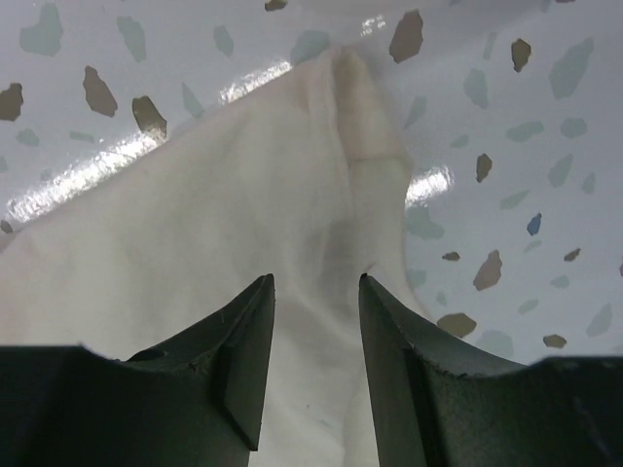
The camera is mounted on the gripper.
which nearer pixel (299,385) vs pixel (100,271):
Pixel (100,271)
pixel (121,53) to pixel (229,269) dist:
4 inches
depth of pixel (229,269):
7 inches
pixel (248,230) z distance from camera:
7 inches
